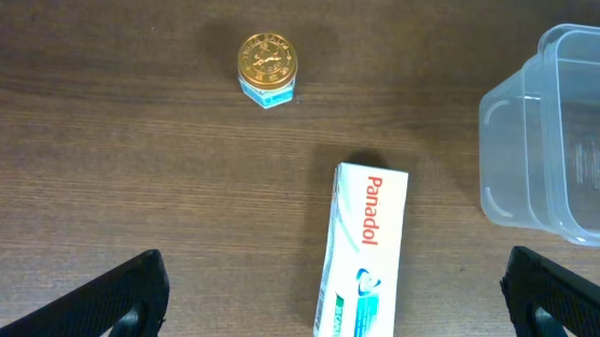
Q: To back off from the white box located at [356, 306], should the gripper slide right or left?
A: left
Q: From the camera's view, does the gripper sit left or right of the gold lid?
A: right
Q: Can you tell me whether the gripper should move up or down in the image to get closer to the white box located at [356, 306]?
A: down
Q: If the camera-carrying gripper advances 24 centimetres, do the fingertips travel past the point even with the gold lid? Return a boolean.
A: true
Q: Would going 6 centimetres forward take the gripper's fingertips beyond the white box located at [356, 306]? Return a boolean.
A: false
